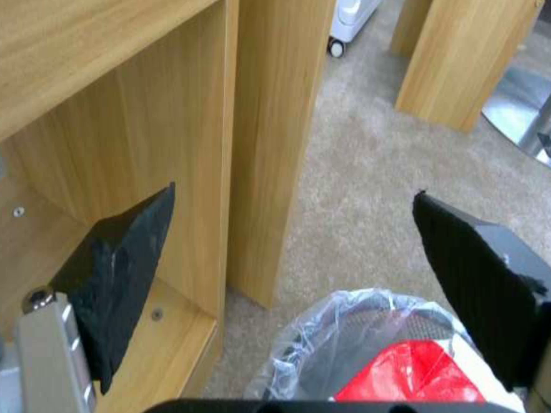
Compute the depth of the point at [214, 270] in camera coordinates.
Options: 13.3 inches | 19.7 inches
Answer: 13.3 inches
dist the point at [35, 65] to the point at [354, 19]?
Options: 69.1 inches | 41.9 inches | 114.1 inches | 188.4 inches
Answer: 41.9 inches
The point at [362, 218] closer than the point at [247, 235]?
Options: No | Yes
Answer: No
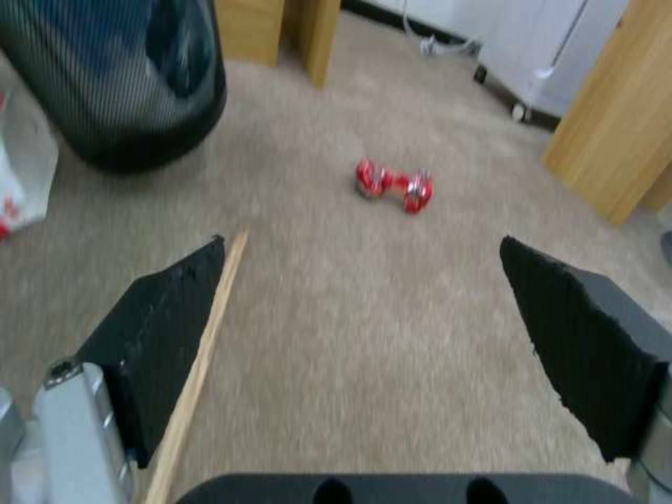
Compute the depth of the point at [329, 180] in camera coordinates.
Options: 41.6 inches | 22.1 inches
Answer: 22.1 inches
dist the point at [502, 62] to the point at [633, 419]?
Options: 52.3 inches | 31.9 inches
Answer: 52.3 inches
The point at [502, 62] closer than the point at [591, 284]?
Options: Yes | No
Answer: No
